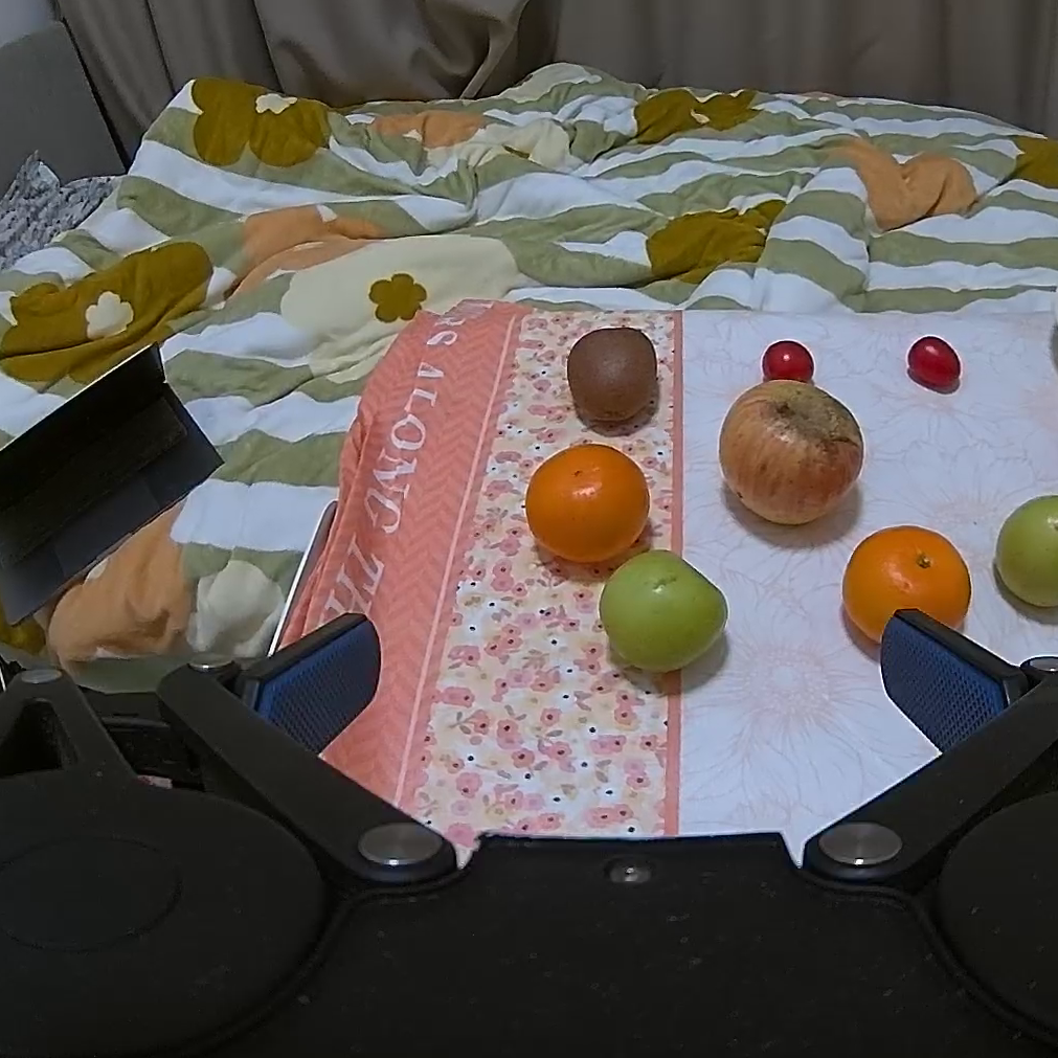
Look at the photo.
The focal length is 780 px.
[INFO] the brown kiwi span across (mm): 52
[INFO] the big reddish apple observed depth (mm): 356
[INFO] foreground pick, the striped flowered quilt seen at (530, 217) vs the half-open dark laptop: half-open dark laptop
